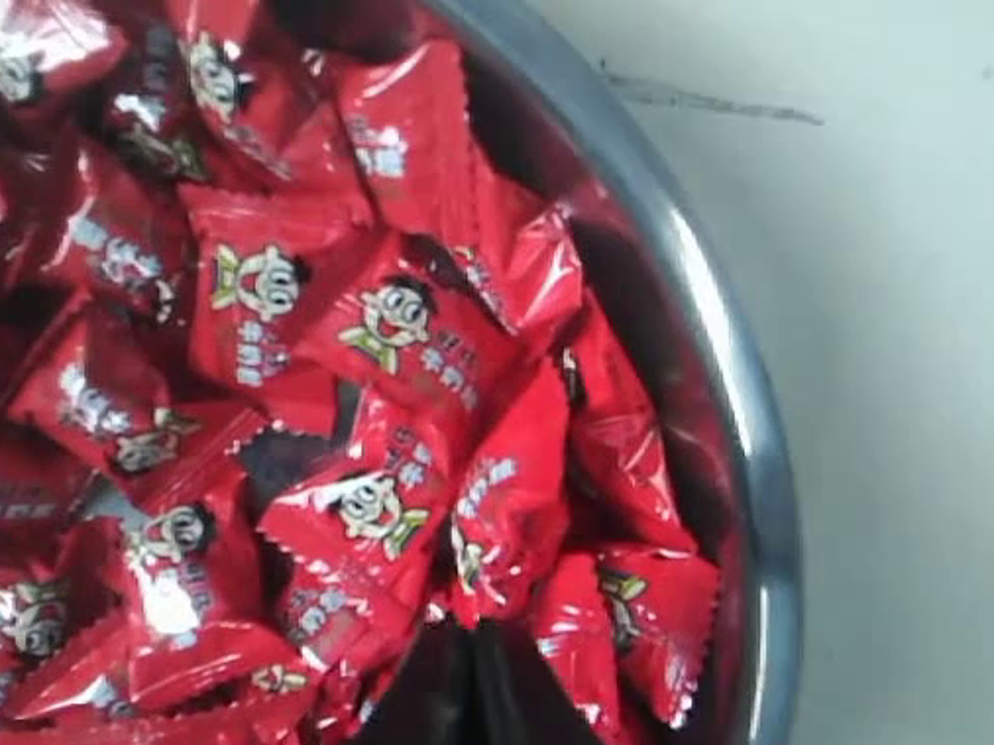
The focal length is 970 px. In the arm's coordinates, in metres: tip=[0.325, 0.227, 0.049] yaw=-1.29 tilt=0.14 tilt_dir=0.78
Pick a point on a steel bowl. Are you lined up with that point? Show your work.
Steel bowl: pixel (551, 122)
Where the gripper would land: (484, 575)
Gap right in the image ≈ 0.008 m
Gap up in the image ≈ 0.070 m
Image right, in the arm's axes = (cos(yaw), sin(yaw)) = (cos(-1.29), sin(-1.29)) = (0.277, -0.961)
Image up, in the arm's axes = (-sin(yaw), cos(yaw)) = (0.961, 0.277)
Move = gap right × image right + gap up × image up = 0.008 × (0.277, -0.961) + 0.070 × (0.961, 0.277) = (0.069, 0.012) m
New position = tip + move = (0.325, 0.227) + (0.069, 0.012) = (0.394, 0.239) m
Length of the move = √(0.069² + 0.012²) = 0.070 m
Lined up (within 0.02 m)? 0.070 ≥ 0.02, so no
